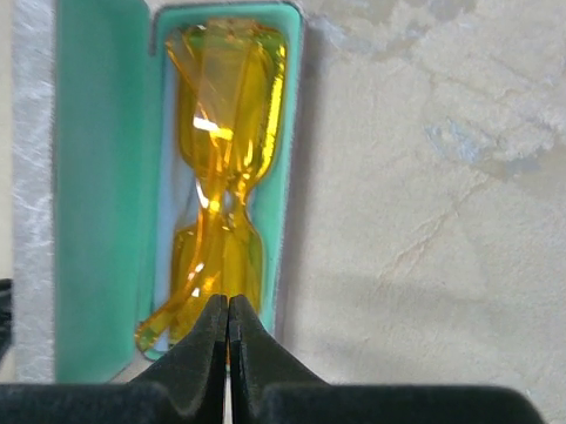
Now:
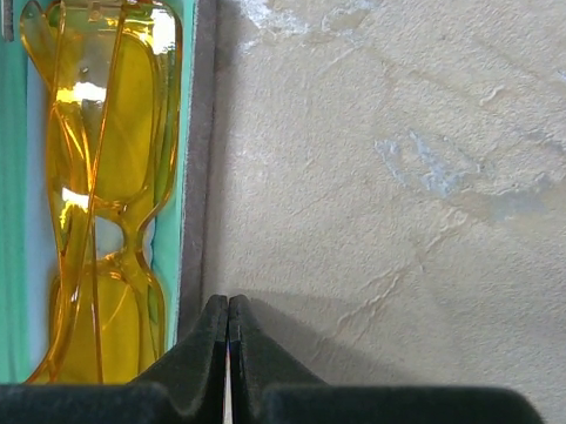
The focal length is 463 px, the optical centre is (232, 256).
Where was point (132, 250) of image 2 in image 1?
[240, 210]
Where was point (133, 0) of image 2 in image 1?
[257, 28]
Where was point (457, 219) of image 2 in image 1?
[481, 178]
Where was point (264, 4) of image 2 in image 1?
[342, 32]
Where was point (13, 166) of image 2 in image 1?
[153, 146]
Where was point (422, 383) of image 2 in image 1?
[458, 299]
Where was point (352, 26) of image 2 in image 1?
[405, 48]
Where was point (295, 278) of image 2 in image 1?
[363, 227]
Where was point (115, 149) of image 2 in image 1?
[235, 132]
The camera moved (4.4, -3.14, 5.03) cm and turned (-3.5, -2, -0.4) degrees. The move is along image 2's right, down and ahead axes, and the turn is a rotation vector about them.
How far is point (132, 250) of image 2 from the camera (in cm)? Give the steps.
In image 1: (240, 210)
Lens distortion: small
Without the rotation = (240, 210) rotated by (3.5, 2, 0.4) degrees = (257, 181)
Disparity in x = 257 − 132 = 125 px
Pixels from centre = 257 − 232 = 25 px
Depth = (focal length × move right − pixels from centre × move ahead) / disparity = (463 × 4.4 − 25 × 5.03) / 125 = (2037.2 − 125.75) / 125 = 1911.45 / 125 = 15.3 cm
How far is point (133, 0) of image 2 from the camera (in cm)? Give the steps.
In image 1: (257, 28)
Lens distortion: small
Without the rotation = (257, 28) rotated by (3.5, 2, 0.4) degrees = (276, -9)
Disparity in x = 276 − 133 = 143 px
Pixels from centre = 276 − 232 = 44 px
Depth = (focal length × move right − pixels from centre × move ahead) / disparity = (463 × 4.4 − 44 × 5.03) / 143 = (2037.2 − 221.32) / 143 = 1815.88 / 143 = 12.7 cm
